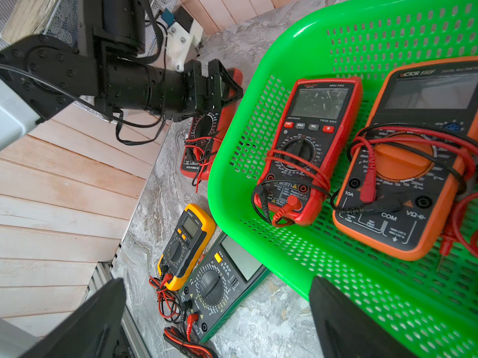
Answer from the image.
Q: Would panning the wrist camera slightly left bring the green basket at column 359, row 38 nearer the image centre?
A: no
Q: Measuring the red multimeter at column 323, row 105's sideways offset from the gripper along the camera's left-to-right axis, is it positive or negative?
A: positive
Q: Scanning the camera image from right to left, does the red multimeter at column 323, row 105 show up earlier than the gripper?
A: yes
